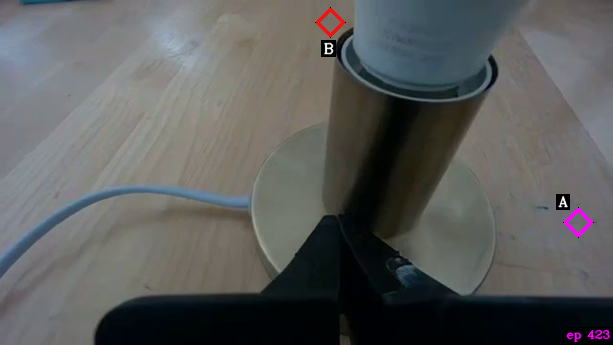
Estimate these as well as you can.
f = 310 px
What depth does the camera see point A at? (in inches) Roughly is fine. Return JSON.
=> {"answer_in": 6}
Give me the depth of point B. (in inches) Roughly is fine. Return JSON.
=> {"answer_in": 12}
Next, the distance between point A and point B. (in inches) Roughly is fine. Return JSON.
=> {"answer_in": 10}
